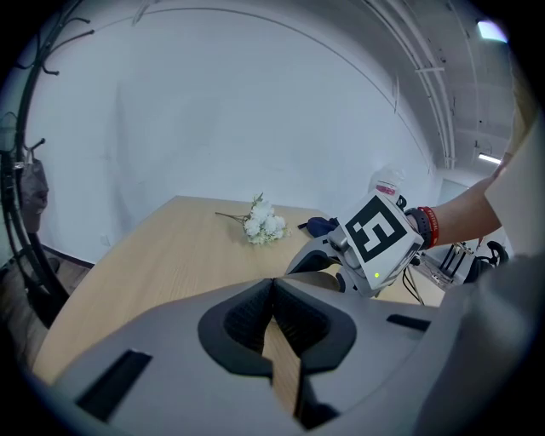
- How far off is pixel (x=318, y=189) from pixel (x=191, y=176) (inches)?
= 35.9
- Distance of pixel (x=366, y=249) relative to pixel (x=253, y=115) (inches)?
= 34.5
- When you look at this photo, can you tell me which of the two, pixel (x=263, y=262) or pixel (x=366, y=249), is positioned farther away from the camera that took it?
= pixel (x=263, y=262)
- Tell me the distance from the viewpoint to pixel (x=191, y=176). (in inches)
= 26.8
